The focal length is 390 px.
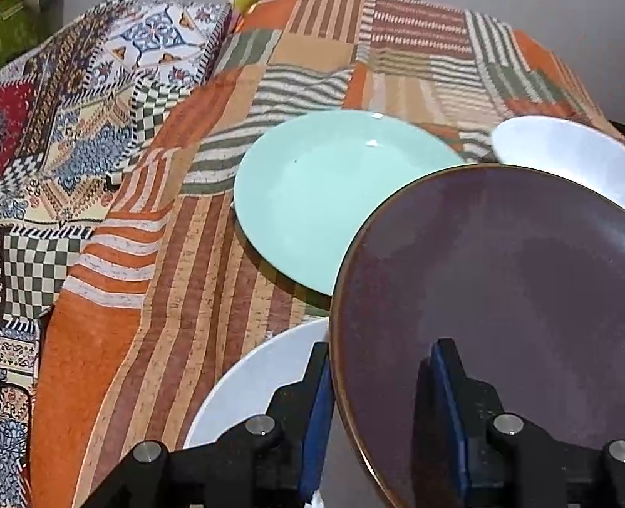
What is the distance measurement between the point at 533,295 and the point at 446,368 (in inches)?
2.81

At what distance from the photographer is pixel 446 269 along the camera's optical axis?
0.463 ft

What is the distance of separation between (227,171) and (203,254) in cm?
7.5

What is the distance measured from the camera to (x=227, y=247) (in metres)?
0.25

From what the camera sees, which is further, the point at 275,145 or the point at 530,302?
the point at 275,145

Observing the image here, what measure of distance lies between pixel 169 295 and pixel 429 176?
186 mm

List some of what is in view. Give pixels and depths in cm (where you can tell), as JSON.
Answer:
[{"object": "white plate", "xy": [262, 400]}, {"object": "mint plate", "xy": [318, 200], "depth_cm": 27.3}, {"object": "patchwork bedspread", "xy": [149, 250], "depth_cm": 28.2}, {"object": "dark purple plate", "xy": [531, 287], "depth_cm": 14.2}]

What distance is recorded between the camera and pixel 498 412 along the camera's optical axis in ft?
0.25

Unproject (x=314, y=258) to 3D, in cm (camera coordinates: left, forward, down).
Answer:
(-0.1, 23.1, 0.3)

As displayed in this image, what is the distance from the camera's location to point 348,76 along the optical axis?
44.6 centimetres

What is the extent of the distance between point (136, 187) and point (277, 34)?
36.4 cm

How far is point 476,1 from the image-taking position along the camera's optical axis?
120.7cm

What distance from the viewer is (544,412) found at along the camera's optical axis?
4.32 inches

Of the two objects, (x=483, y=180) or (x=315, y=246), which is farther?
(x=315, y=246)

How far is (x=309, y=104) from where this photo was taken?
1.226 ft

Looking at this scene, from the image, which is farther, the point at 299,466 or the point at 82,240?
the point at 82,240

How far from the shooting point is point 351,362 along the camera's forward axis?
4.30 inches

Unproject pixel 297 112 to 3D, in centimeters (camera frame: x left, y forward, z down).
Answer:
(1.7, 34.7, -13.3)
